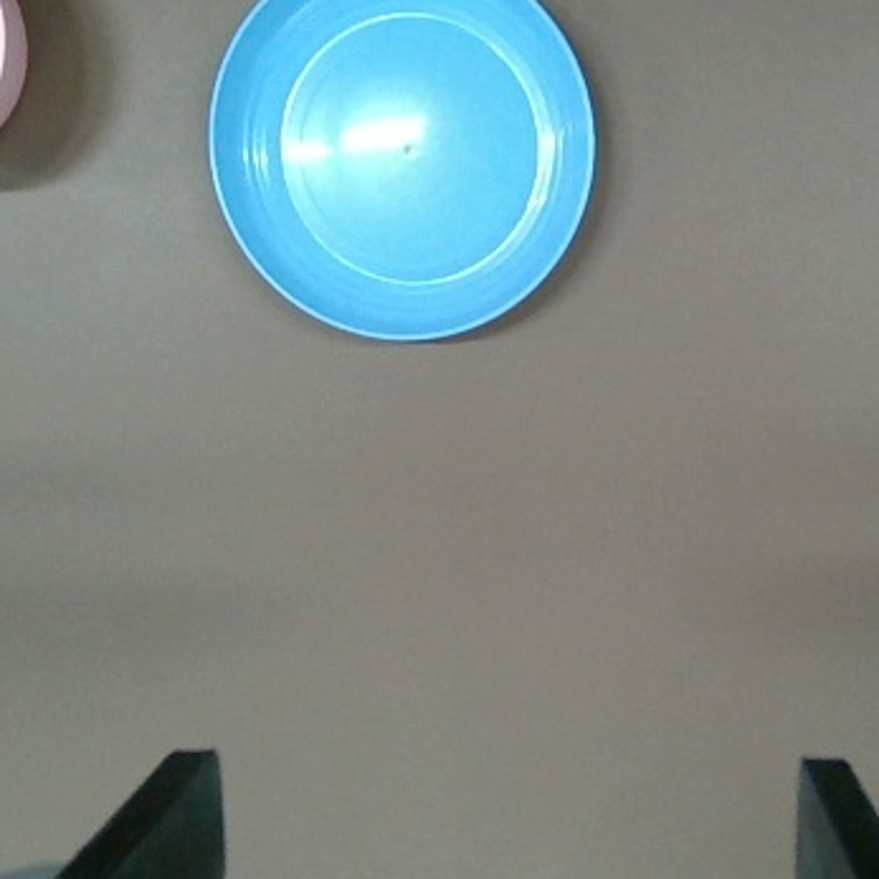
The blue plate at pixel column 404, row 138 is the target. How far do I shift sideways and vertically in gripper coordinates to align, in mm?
Left: 81mm, up: 169mm
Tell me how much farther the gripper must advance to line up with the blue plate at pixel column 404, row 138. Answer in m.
0.375m
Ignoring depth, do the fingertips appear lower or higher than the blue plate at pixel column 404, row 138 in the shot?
Lower
